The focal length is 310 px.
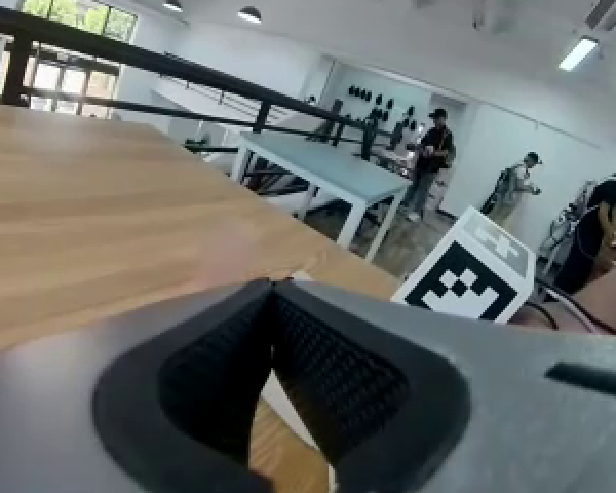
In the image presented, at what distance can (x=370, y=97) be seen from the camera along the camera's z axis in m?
5.471

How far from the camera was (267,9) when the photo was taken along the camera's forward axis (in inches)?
201.84

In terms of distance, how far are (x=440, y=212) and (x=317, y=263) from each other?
5566 mm

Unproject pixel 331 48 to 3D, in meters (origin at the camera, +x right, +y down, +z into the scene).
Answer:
(0.560, -3.707, 5.110)

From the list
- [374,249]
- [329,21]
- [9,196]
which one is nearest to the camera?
[9,196]

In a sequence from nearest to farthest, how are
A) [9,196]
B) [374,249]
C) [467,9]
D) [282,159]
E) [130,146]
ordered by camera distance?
[9,196] → [130,146] → [282,159] → [374,249] → [467,9]

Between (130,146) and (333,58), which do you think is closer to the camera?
(130,146)

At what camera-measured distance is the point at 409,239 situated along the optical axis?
11.967 feet

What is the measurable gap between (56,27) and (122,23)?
6.968 metres

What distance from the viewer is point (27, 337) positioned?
240 mm

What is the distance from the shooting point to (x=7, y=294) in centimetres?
25.5

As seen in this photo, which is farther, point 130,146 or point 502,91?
point 502,91

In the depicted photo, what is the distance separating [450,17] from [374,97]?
206.6 cm

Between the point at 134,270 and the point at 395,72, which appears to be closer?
the point at 134,270

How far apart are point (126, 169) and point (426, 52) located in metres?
5.739

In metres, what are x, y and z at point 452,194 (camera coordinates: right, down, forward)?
(2.611, -0.811, 5.439)

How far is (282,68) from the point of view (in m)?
5.450

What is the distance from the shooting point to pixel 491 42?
13.997 ft

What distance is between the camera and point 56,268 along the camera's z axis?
323 mm

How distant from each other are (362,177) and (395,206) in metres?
0.745

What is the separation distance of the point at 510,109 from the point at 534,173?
116.2 centimetres

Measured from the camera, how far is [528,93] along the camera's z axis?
172.14 inches

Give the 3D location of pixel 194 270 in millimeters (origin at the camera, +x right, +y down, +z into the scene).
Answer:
(-168, 42, 462)
